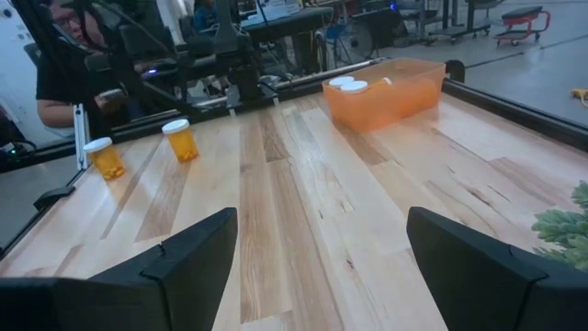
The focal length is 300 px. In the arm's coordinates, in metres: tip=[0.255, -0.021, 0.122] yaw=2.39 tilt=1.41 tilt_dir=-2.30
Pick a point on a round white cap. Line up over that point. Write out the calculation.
Round white cap: at (356, 86)
Where the gripper would land: below the image
Error right in the image ≈ 0.079 m
Error up in the image ≈ 0.409 m
Image right, in the arm's axes = (cos(yaw), sin(yaw)) = (cos(2.39), sin(2.39)) = (-0.731, 0.683)
Image up, in the arm's axes = (-sin(yaw), cos(yaw)) = (-0.683, -0.731)
Move = error right × image right + error up × image up = 0.079 × (-0.731, 0.683) + 0.409 × (-0.683, -0.731) = (-0.337, -0.245) m
Goal = tip + move = (0.255, -0.021) + (-0.337, -0.245) = (-0.082, -0.266) m
Length of the move = √((-0.337)² + (-0.245)²) = 0.417 m
Lined up to begin with (within 0.02 m)? 0.417 ≥ 0.02, so no
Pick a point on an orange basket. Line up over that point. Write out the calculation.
Orange basket: at (368, 109)
Where the gripper would land: below the image
Error right in the image ≈ 0.093 m
Error up in the image ≈ 0.380 m
Image right, in the arm's axes = (cos(yaw), sin(yaw)) = (cos(2.39), sin(2.39)) = (-0.731, 0.683)
Image up, in the arm's axes = (-sin(yaw), cos(yaw)) = (-0.683, -0.731)
Move = error right × image right + error up × image up = 0.093 × (-0.731, 0.683) + 0.380 × (-0.683, -0.731) = (-0.328, -0.214) m
Goal = tip + move = (0.255, -0.021) + (-0.328, -0.214) = (-0.073, -0.235) m
Length of the move = √((-0.328)² + (-0.214)²) = 0.392 m
Lined up to begin with (within 0.02 m)? 0.392 ≥ 0.02, so no
